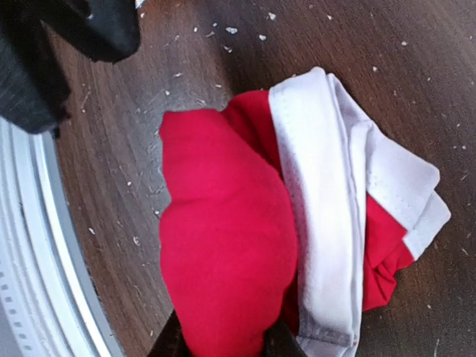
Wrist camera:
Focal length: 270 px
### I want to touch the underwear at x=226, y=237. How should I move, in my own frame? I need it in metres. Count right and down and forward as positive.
-0.001, -0.047, -0.014

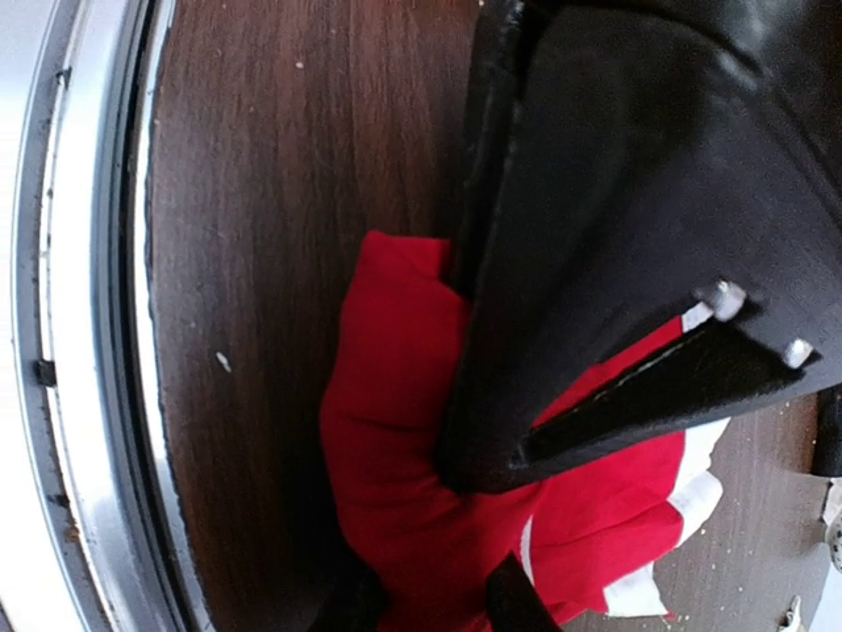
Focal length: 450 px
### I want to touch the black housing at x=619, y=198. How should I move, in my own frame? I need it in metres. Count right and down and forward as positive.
0.012, -0.083, -0.033

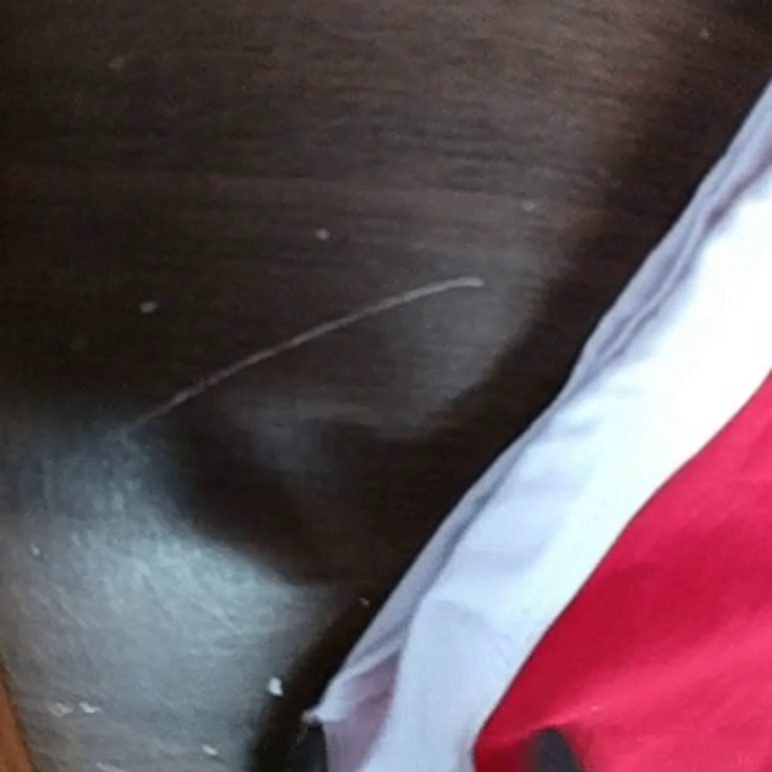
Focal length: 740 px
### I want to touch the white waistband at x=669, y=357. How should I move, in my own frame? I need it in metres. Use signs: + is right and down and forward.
0.030, -0.050, 0.022

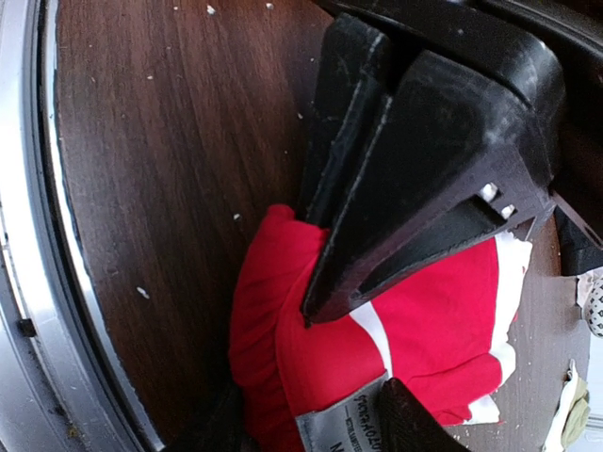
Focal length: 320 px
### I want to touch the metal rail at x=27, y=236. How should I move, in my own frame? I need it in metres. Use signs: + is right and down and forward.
-0.081, -0.057, -0.003

